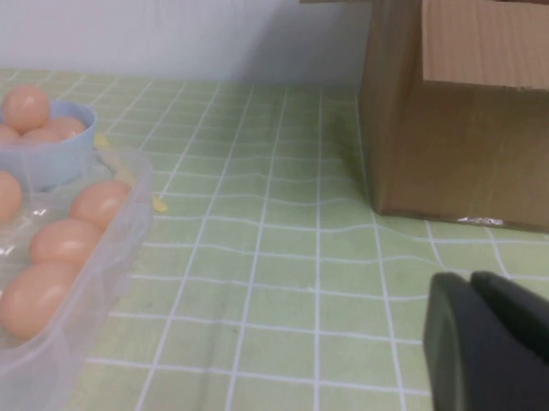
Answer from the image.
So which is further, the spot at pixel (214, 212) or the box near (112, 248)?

The spot at pixel (214, 212).

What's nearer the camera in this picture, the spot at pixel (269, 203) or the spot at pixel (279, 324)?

The spot at pixel (279, 324).

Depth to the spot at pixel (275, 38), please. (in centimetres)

74.0 centimeters.

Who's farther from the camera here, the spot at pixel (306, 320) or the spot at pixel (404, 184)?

The spot at pixel (404, 184).

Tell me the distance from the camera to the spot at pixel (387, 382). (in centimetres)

30.6 centimeters.

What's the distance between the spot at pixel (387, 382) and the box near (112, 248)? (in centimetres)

18.4 centimeters.

